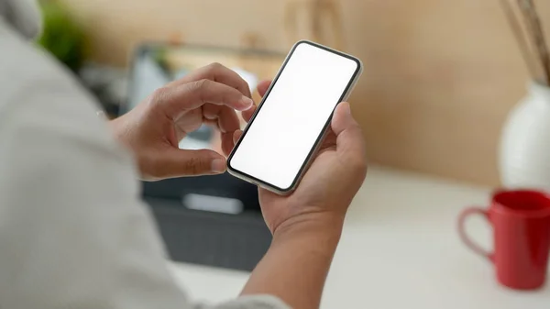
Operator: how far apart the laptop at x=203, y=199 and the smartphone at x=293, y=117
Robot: roughly 0.30 m
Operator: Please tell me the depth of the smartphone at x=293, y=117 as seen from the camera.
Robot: roughly 0.99 m
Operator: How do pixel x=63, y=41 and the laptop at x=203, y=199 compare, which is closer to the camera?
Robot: the laptop at x=203, y=199
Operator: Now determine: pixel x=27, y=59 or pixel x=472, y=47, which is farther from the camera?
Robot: pixel x=472, y=47
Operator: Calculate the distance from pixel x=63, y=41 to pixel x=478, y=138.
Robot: roughly 0.60 m
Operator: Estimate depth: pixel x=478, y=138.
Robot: roughly 1.35 m
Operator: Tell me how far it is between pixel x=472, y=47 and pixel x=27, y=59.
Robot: roughly 0.77 m
